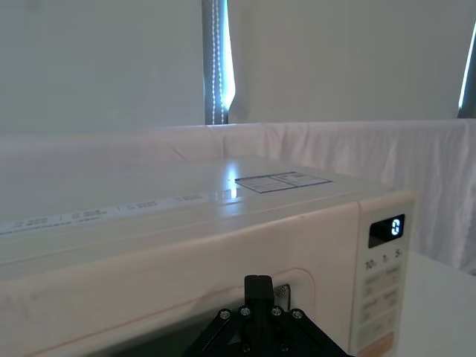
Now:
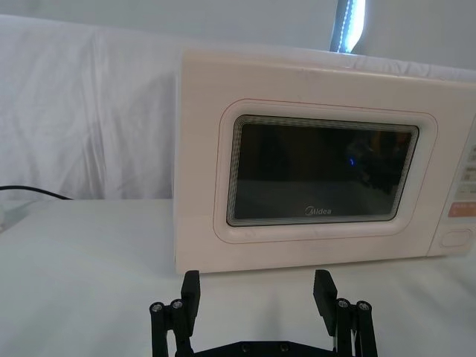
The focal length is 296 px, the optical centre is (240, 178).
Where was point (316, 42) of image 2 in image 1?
[187, 105]
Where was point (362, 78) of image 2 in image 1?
[164, 264]
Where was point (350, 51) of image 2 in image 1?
[227, 111]
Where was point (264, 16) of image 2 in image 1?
[116, 84]
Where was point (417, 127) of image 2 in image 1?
[284, 288]
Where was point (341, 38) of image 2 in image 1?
[214, 97]
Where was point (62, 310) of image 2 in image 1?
out of view
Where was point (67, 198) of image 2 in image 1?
out of view
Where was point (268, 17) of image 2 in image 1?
[121, 85]
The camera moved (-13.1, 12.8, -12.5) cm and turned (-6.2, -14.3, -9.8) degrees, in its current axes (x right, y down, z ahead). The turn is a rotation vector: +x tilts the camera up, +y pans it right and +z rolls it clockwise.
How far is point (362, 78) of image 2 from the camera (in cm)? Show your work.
Same point in image 1: (164, 264)
Lens distortion: small
Corrected for the turn = (164, 264) rotated by (6.2, 14.3, 9.8) degrees = (230, 221)
Parallax in y = 221 - 78 = 143 px
Pixels from centre = 221 - 178 = 43 px
Depth = (focal length * move down - pixels from centre * move ahead) / parallax = (296 * 12.8 - 43 * (-12.5)) / 143 = (3788.8 - (-537.5)) / 143 = 4326.3 / 143 = 30.3 cm
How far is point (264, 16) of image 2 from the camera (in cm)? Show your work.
Same point in image 1: (116, 84)
Lens distortion: small
Corrected for the turn = (116, 84) rotated by (6.2, 14.3, 9.8) degrees = (212, 41)
Parallax in x = 212 - 264 = -52 px
Pixels from centre = 212 - 240 = -28 px
Depth = (focal length * move right - pixels from centre * move ahead) / parallax = (296 * (-13.1) - (-28) * (-12.5)) / (-52) = (-3877.6 - 350) / (-52) = -4227.6 / (-52) = 81.3 cm
